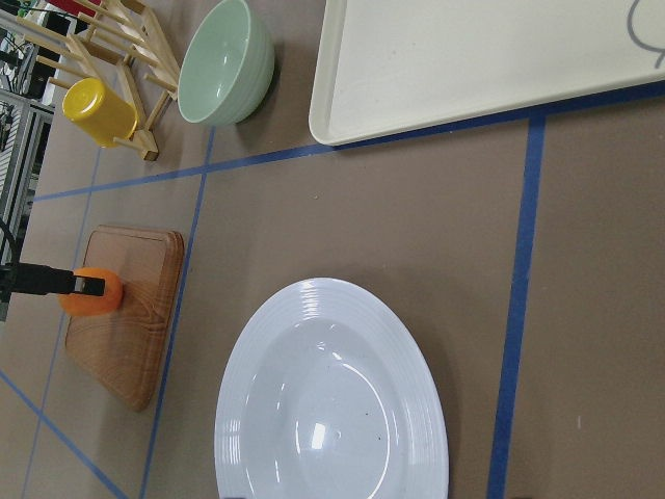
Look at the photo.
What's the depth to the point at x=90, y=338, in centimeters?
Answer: Close to 68.7 centimeters.
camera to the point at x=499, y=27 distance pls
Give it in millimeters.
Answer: 325 millimeters from the camera.
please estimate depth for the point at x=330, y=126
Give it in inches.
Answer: 16.7 inches from the camera.
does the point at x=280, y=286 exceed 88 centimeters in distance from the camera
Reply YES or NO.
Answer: NO.
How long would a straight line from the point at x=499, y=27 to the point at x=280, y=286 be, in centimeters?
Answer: Around 26.9 centimeters, point to point.
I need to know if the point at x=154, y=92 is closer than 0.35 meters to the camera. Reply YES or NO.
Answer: NO.
